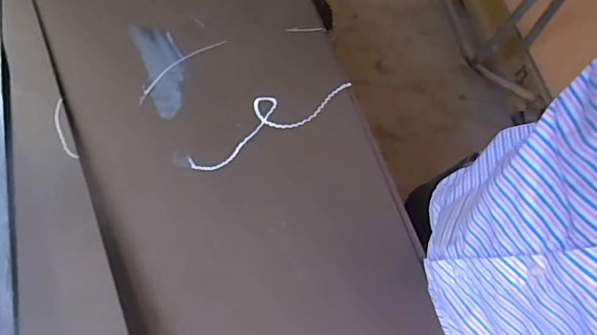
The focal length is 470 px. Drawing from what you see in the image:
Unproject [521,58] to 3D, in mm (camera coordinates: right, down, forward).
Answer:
(690, -337, 1444)

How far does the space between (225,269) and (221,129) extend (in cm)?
20.6

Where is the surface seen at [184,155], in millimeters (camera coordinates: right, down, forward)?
(-155, -17, 634)

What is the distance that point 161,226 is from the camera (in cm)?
56.9

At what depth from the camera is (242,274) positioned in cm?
57.9

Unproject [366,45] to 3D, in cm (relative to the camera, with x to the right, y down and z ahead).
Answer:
(26.4, -47.4, 181.0)

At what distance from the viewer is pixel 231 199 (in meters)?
0.61

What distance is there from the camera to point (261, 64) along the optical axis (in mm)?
744

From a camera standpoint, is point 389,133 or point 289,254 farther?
point 389,133

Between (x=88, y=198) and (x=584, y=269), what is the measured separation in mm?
505

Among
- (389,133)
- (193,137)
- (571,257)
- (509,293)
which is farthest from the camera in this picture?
(389,133)

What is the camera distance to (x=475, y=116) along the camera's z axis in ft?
5.53

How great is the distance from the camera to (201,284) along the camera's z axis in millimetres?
560

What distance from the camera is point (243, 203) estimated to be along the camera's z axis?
0.61 metres

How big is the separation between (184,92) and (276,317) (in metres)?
0.34

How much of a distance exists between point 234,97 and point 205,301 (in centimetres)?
31.0

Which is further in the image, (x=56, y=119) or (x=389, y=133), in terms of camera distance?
(x=389, y=133)

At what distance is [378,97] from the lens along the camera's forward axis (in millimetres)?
1765

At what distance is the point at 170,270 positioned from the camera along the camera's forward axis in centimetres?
55.3

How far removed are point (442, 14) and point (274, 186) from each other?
1.58 meters

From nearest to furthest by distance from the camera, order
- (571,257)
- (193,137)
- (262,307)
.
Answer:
(571,257) → (262,307) → (193,137)

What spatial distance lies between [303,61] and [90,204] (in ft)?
1.30

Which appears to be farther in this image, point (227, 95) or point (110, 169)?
point (227, 95)
